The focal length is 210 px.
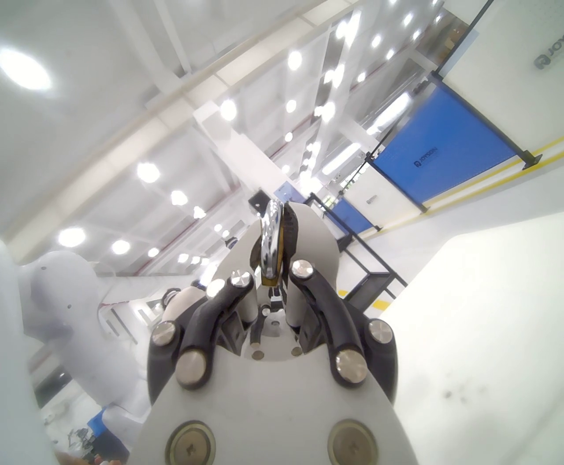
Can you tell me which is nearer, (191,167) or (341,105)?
(191,167)

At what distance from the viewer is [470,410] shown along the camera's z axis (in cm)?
22.9

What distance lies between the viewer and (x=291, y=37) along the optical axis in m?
3.391

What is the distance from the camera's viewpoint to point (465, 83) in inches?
64.46

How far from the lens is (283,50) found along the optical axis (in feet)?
10.945

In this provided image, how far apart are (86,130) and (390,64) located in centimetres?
660.6

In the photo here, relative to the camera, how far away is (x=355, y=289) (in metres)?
1.408

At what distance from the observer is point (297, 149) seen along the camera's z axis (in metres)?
6.001

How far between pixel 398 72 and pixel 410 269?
19.482ft

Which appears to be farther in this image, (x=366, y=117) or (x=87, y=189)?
(x=366, y=117)

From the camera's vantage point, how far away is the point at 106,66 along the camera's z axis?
240.1 cm

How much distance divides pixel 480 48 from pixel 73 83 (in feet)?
13.141

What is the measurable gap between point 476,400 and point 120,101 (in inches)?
158.29

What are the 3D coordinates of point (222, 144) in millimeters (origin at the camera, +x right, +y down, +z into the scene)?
(-935, -1311, 3497)

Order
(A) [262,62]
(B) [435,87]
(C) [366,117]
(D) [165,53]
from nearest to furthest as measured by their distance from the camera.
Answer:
(B) [435,87], (D) [165,53], (A) [262,62], (C) [366,117]

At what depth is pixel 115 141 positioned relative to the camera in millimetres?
2958

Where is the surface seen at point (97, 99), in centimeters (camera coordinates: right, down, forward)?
(-234.6, -160.9, 258.9)
